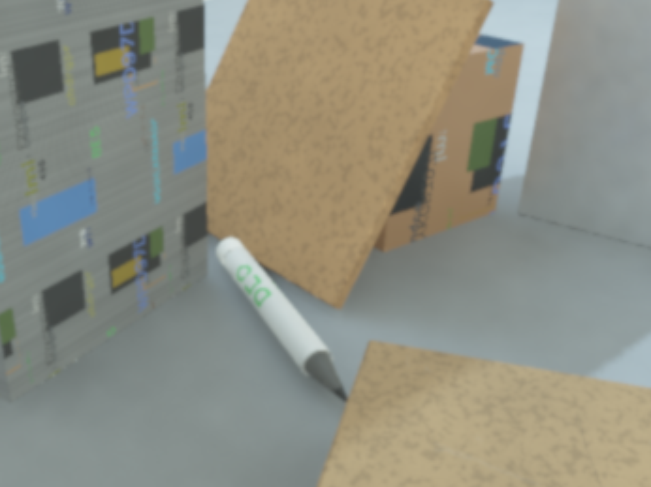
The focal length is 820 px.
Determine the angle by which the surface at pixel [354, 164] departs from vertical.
32 degrees
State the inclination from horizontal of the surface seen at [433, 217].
90 degrees
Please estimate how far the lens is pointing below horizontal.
25 degrees
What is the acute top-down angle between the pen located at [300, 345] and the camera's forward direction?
26 degrees
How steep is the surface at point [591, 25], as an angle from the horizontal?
90 degrees
